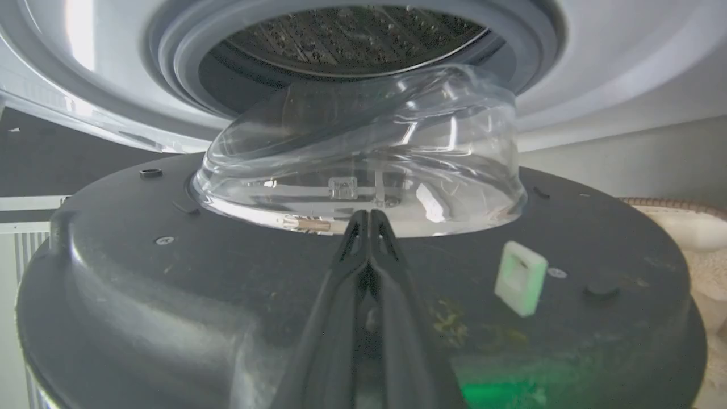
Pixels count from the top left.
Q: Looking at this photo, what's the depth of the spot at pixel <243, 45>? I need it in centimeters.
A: 33.3
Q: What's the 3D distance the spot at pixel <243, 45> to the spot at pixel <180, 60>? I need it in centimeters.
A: 17.2
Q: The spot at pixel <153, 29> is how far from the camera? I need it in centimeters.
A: 15.3
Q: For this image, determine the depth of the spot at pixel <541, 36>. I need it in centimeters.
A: 18.2
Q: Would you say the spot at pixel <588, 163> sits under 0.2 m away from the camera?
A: No
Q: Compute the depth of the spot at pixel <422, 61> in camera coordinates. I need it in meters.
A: 0.393
